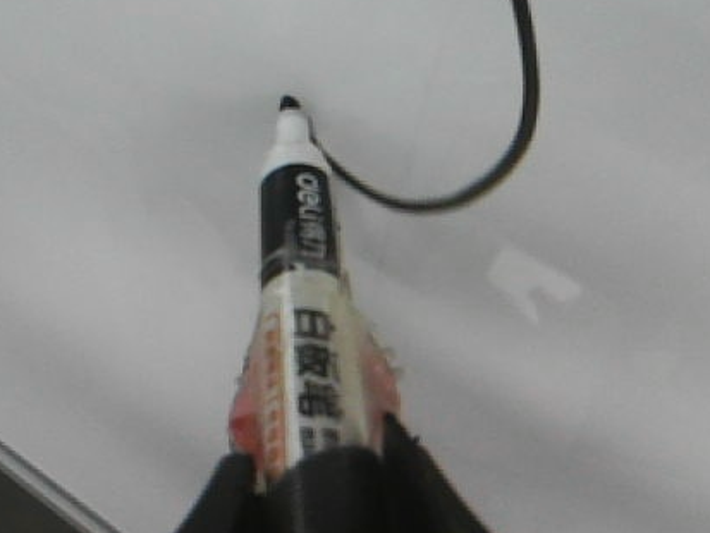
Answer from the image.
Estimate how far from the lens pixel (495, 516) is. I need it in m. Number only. 0.224
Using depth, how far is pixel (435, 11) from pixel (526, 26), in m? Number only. 0.018
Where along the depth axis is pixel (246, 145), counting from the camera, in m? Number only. 0.201
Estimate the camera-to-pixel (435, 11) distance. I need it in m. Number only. 0.161
